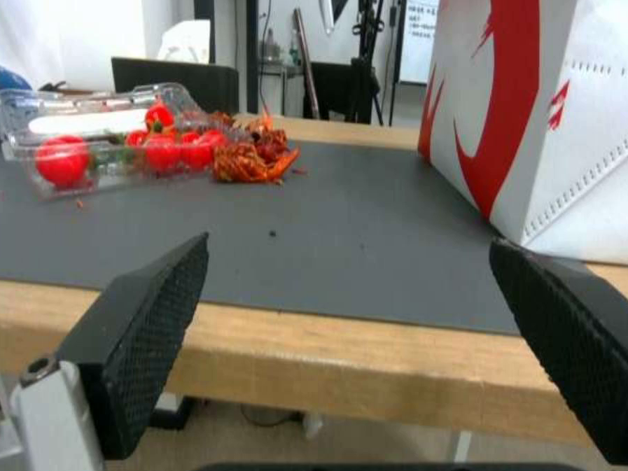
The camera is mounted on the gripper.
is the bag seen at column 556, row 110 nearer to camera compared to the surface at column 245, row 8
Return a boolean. True
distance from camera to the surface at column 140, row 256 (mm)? ~215 mm
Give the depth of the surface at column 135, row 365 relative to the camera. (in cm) ~7.9 cm
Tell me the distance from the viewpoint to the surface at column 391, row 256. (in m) ~0.234 m
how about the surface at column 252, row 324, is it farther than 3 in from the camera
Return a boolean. True
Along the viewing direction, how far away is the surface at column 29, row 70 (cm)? ~79.5 cm
